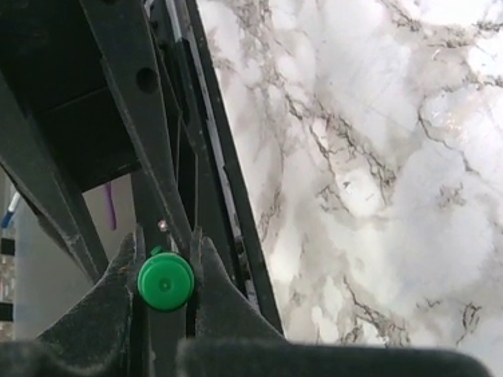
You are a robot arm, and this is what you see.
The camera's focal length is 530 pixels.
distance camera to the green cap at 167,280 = 102 mm
